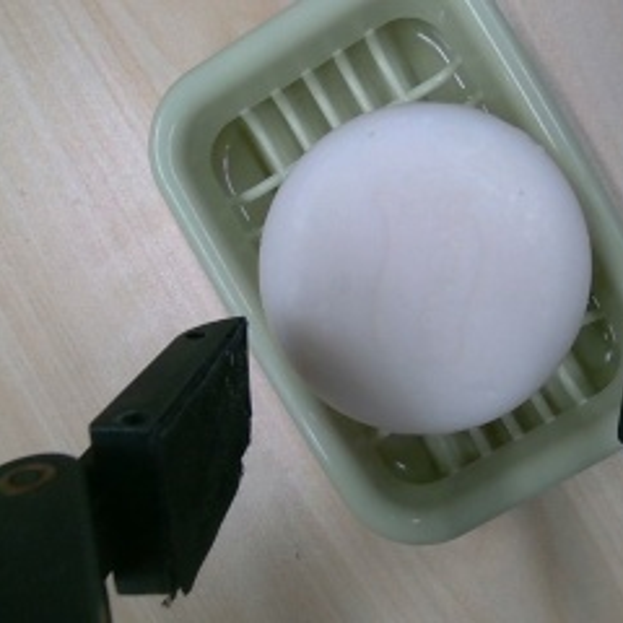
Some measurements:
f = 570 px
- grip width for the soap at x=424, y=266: 6 centimeters
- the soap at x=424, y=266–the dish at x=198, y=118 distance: 7 centimeters
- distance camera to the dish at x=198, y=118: 13 centimeters
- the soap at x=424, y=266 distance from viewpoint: 10 centimeters
